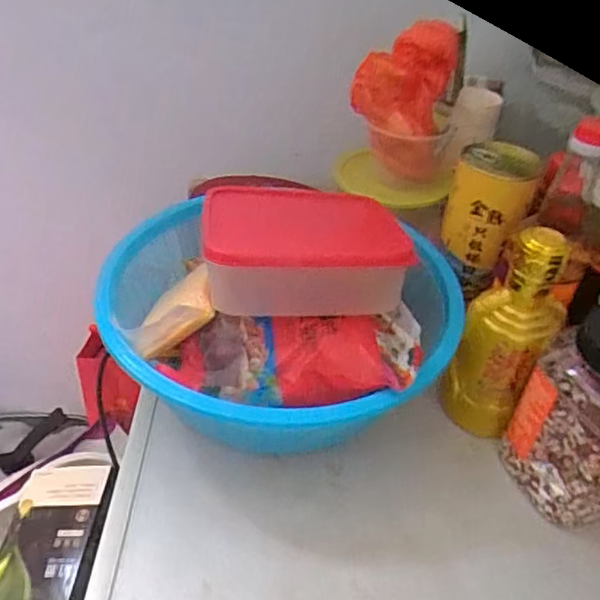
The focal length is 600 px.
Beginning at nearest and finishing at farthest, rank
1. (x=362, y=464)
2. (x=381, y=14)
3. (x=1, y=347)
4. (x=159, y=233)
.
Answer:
(x=362, y=464)
(x=159, y=233)
(x=381, y=14)
(x=1, y=347)

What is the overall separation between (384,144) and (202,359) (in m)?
0.310

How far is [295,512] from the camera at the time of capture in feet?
1.651

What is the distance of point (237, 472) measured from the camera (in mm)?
521

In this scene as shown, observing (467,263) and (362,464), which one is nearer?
(362,464)

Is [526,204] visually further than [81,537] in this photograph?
No

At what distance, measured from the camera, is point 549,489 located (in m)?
0.506

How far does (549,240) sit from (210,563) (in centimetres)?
37.5

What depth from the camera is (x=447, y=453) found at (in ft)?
1.850

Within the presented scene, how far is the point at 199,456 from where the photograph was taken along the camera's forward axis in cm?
52.9

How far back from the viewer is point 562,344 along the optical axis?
51.5 centimetres

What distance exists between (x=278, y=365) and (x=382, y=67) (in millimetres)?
346

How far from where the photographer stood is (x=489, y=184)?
1.913 feet

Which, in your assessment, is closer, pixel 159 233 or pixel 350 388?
pixel 350 388

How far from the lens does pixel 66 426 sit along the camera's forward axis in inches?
51.12

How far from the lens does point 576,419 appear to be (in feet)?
1.574

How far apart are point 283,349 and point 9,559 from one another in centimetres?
43.8

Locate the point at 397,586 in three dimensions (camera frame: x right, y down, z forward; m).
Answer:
(0.076, 0.225, 0.469)

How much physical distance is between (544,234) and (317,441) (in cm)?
26.0

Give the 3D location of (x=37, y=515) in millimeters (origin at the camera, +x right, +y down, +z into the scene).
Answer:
(-313, 258, 713)

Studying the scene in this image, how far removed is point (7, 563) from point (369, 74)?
667 mm

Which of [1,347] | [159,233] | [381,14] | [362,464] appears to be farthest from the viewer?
[1,347]

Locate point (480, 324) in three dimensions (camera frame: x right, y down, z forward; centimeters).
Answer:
(16.0, 2.2, 53.2)
